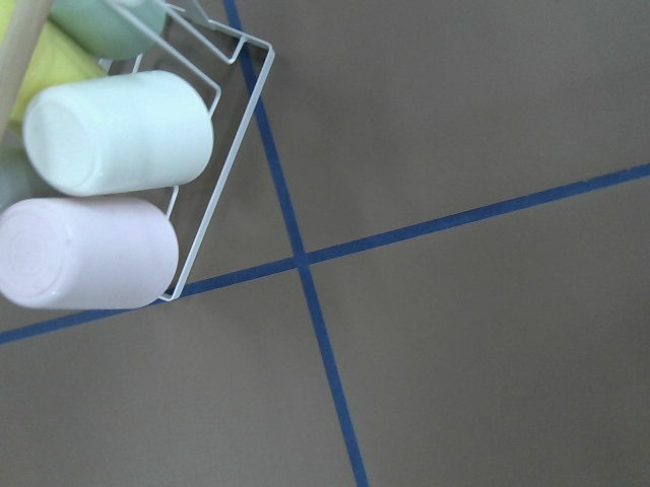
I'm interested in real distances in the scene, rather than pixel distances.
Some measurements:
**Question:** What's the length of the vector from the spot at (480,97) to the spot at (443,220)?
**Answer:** approx. 4.0in

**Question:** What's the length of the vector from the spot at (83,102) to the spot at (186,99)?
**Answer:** approx. 2.5in

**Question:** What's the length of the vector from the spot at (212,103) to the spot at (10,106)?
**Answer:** approx. 7.2in

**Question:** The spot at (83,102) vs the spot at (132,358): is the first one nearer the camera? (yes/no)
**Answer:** yes

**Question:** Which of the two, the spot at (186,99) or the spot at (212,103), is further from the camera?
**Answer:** the spot at (212,103)

